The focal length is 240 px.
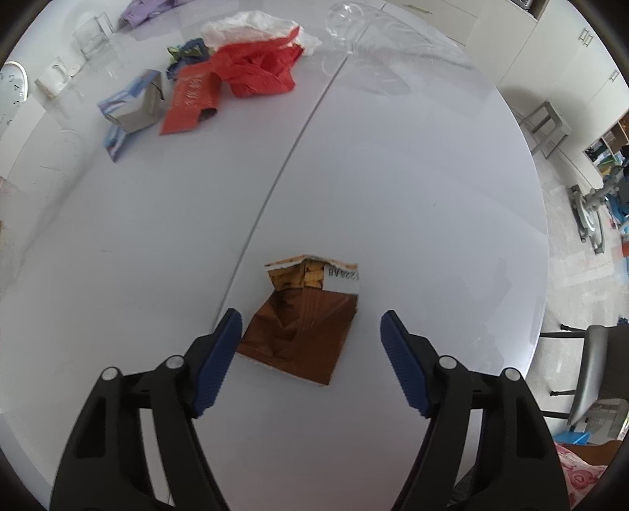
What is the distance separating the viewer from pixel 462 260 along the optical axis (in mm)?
141

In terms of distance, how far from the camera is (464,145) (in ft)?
0.547

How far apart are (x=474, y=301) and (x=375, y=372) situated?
0.082 metres

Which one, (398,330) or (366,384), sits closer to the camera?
(398,330)

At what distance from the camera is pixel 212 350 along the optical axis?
0.079 metres

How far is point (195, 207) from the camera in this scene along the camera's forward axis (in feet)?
0.476

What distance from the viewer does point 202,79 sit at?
0.489 feet

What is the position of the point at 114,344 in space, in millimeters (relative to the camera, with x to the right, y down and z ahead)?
(-138, 61, 120)

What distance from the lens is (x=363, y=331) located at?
13.0cm

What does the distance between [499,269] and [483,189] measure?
0.218ft

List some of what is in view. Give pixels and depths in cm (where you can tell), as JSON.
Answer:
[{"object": "white table", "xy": [413, 219], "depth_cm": 14.7}, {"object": "crumpled red wrapper", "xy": [251, 74], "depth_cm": 14.4}, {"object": "dark crumpled scrap", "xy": [184, 54]}, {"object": "white plastic bag", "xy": [251, 26]}, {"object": "torn brown wrapper", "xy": [300, 337], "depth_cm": 11.2}]

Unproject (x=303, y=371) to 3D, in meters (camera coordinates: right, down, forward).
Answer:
(-0.004, 0.058, 0.113)

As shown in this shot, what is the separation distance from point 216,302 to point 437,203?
0.158m

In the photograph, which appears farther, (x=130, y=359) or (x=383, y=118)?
(x=383, y=118)

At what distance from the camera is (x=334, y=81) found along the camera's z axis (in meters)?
0.179

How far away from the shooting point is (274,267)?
0.118 metres

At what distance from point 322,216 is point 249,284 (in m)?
0.059

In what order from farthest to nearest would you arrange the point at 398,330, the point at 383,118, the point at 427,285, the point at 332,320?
the point at 383,118 > the point at 427,285 > the point at 332,320 > the point at 398,330
